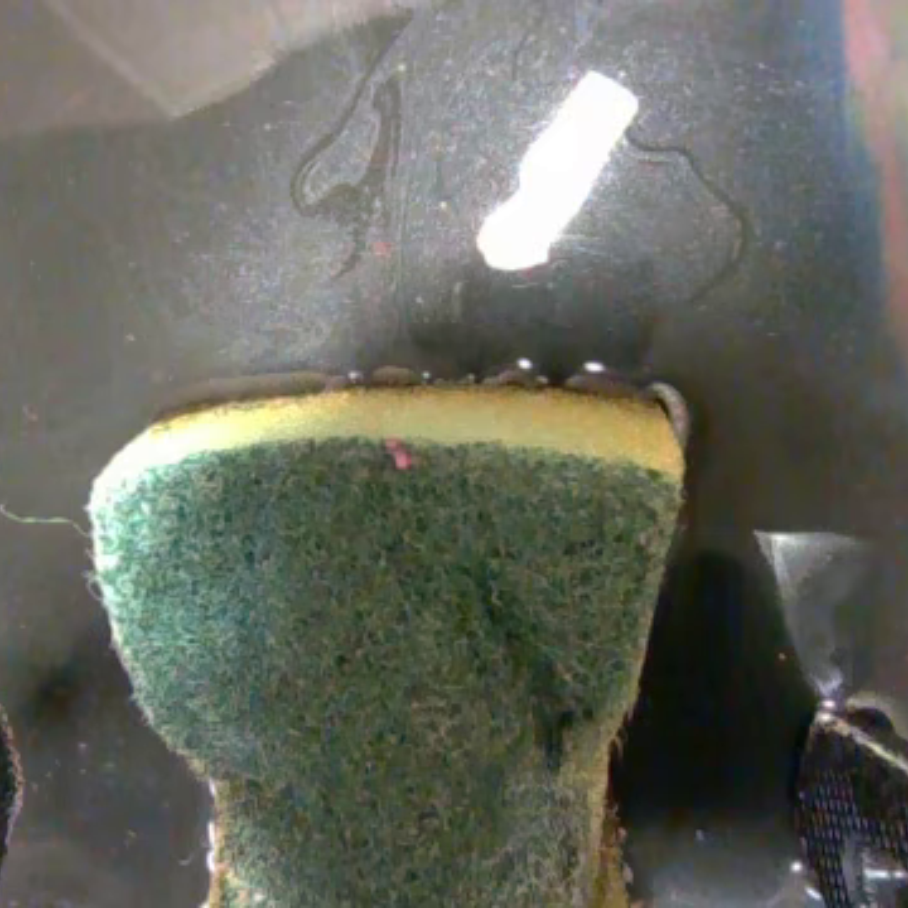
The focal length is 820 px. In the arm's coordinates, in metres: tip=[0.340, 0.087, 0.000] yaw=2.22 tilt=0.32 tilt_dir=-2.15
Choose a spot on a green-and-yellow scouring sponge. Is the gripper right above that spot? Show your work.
Green-and-yellow scouring sponge: pixel (389, 659)
Going straight down, the gripper lands at: (402, 751)
Offset right in the picture ≈ 0.000 m
Offset up in the picture ≈ 0.017 m
Picture right, in the arm's axes = (cos(yaw), sin(yaw)) = (cos(2.22), sin(2.22)) = (-0.605, 0.797)
Picture up, in the arm's axes = (-sin(yaw), cos(yaw)) = (-0.797, -0.605)
Move = offset right × picture right + offset up × picture up = 0.000 × (-0.605, 0.797) + 0.017 × (-0.797, -0.605) = (-0.014, -0.010) m
Target = tip + move = (0.340, 0.087) + (-0.014, -0.010) = (0.326, 0.077) m
Distance to move = √((-0.014)² + (-0.010)²) = 0.017 m
Lined up (within 0.02 m)? 0.017 < 0.02, so yes
